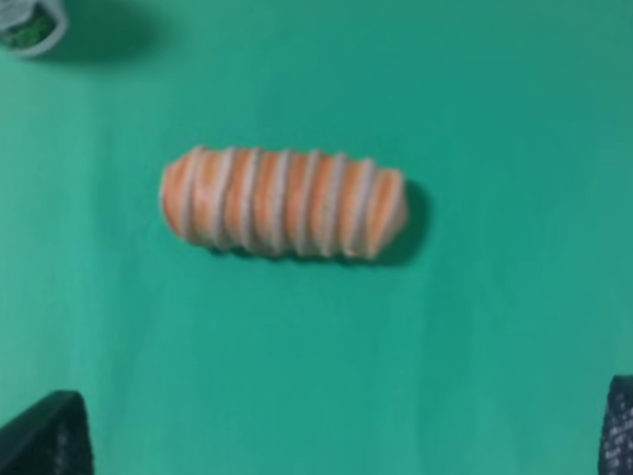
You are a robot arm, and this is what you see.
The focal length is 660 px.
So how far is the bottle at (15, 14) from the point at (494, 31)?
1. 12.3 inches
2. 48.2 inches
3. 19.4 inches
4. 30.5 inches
1
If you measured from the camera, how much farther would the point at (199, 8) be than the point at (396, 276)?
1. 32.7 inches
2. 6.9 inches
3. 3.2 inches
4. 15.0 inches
3
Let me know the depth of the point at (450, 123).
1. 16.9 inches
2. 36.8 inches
1
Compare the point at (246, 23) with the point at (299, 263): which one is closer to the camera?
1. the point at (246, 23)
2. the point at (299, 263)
2
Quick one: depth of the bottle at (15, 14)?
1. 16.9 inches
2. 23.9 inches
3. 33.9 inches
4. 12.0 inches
1
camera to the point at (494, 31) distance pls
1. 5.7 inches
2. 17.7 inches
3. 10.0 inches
2
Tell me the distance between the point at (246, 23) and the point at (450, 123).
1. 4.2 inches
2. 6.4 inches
2
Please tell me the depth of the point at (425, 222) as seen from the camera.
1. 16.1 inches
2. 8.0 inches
1
